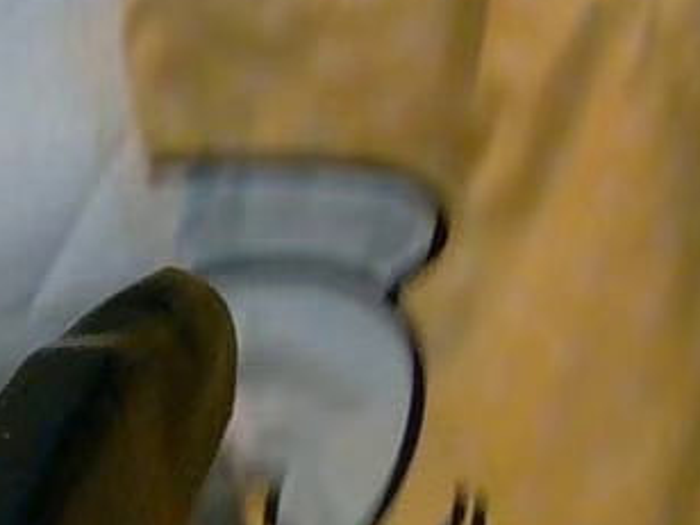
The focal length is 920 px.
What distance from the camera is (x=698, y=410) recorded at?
1.064 feet

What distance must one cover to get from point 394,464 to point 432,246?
0.083 m

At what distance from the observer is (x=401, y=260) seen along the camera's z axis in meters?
0.350

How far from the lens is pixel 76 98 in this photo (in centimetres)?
39.3

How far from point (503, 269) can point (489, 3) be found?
99 mm

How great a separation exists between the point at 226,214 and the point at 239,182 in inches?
0.58

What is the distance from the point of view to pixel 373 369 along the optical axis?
35.6 centimetres

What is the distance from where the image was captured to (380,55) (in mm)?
340

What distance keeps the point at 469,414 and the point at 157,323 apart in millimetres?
268

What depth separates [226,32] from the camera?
0.347 metres

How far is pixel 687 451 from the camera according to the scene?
0.321 m

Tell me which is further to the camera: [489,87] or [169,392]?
[489,87]

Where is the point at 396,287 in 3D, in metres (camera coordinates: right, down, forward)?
(0.018, 0.010, 0.352)

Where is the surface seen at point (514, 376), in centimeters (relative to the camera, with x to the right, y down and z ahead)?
(6.1, 4.2, 33.9)

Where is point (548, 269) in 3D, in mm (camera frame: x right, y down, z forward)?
(74, 3, 339)

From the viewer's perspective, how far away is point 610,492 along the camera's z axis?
322 mm

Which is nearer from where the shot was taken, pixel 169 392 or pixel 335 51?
pixel 169 392

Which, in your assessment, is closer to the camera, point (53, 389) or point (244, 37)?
point (53, 389)

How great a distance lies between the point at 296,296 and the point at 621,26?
0.520 ft

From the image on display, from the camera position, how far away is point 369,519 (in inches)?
13.72

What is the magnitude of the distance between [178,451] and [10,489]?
26mm
